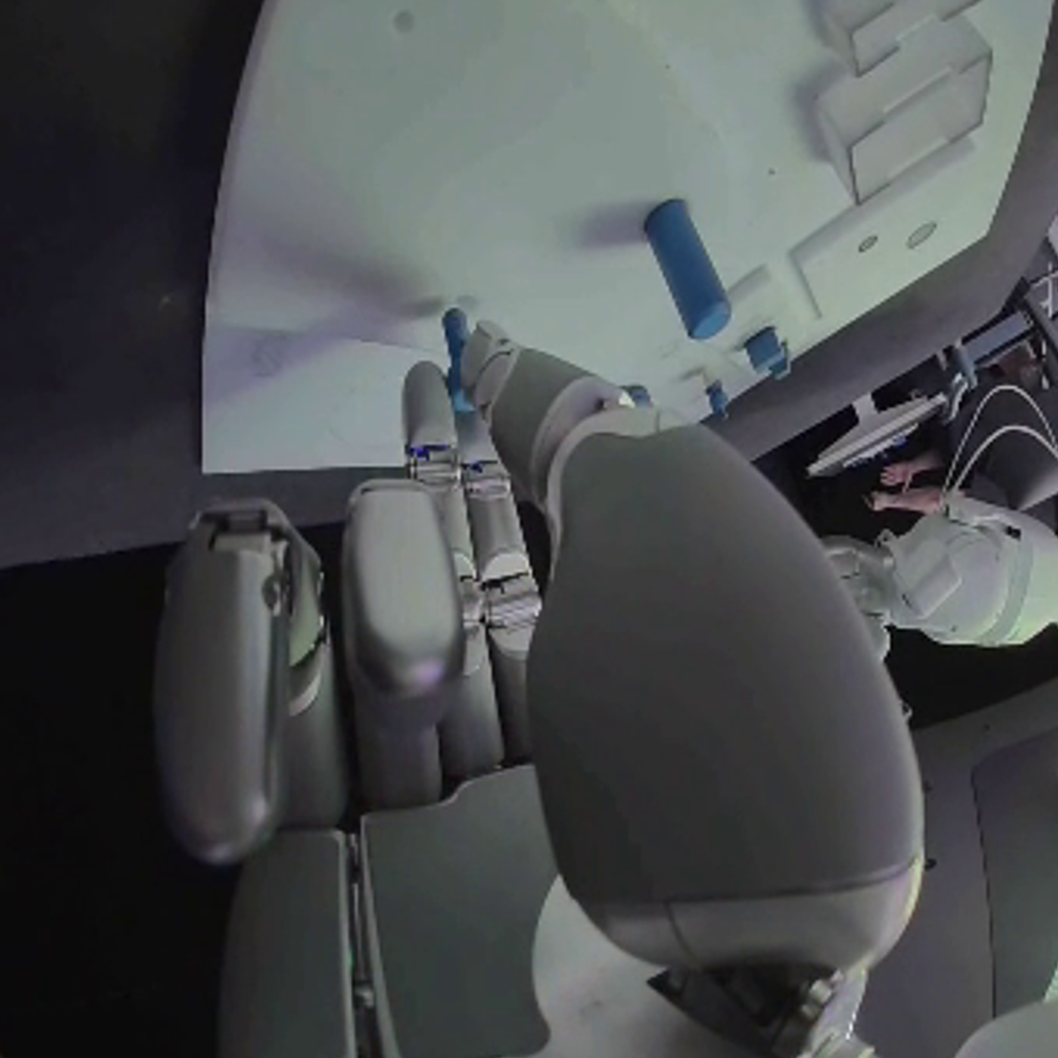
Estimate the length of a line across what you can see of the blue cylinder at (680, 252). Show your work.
Actual size ~ 4.0 cm
Edge pixels: (661, 207), (715, 333)
Size in the image = sqrt((715 - 661)**2 + (333 - 207)**2) = 137 px
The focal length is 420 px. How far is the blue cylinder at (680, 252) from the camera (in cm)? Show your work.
Distance from the camera = focal length * actual size / size in the image = 420 * 4.0 / 137 = 12.3 cm
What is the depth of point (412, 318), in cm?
14.0
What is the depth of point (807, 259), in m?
0.185
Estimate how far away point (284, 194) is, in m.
0.078
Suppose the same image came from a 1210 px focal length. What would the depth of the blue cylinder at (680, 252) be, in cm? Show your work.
Distance from the camera = focal length * actual size / size in the image = 1210 * 4.0 / 137 = 35.3 cm
